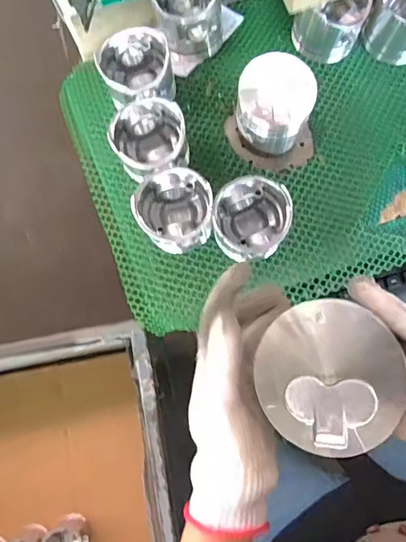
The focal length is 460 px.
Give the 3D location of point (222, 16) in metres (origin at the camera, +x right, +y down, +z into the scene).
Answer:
(0.028, -0.362, 0.621)

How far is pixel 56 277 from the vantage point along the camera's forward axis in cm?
151.2

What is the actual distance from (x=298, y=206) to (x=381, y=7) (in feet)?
0.932

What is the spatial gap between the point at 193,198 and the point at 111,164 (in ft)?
0.439

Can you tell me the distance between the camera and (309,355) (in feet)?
0.928

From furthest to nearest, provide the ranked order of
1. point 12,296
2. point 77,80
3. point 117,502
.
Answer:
point 12,296 > point 117,502 > point 77,80

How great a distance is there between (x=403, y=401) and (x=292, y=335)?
72mm

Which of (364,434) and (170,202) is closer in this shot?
(364,434)

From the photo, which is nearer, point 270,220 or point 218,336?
point 218,336

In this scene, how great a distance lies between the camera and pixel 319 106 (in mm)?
606

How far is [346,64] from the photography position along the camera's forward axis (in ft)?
2.026

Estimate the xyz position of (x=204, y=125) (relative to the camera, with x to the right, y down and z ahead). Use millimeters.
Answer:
(3, -198, 608)

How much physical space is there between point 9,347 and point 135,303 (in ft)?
0.767

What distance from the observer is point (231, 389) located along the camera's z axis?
0.287 meters

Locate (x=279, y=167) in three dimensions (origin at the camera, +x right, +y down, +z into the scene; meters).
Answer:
(0.105, -0.141, 0.607)

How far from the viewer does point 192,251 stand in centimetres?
59.0

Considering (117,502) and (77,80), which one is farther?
(117,502)

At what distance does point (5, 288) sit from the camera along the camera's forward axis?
1455mm

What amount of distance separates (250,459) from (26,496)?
99.5cm

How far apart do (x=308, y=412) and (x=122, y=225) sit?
397 mm

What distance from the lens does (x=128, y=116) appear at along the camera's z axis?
545mm

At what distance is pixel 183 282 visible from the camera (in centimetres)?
59.2

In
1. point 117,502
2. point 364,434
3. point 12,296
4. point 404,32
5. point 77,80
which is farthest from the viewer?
point 12,296
